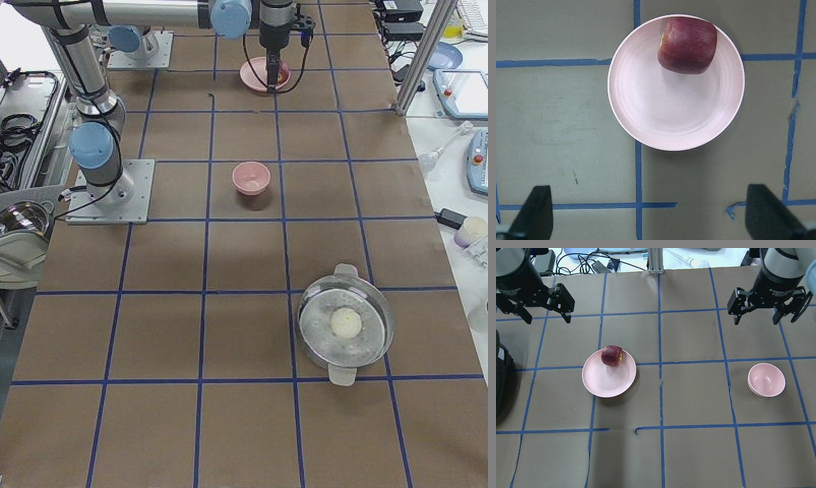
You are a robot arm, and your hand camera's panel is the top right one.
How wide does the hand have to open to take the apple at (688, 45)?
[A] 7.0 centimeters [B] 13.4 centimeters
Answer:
[A]
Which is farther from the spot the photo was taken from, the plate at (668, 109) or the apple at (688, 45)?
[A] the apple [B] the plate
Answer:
[B]
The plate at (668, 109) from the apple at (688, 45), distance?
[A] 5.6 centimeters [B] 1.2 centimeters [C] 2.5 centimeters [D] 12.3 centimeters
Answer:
[D]
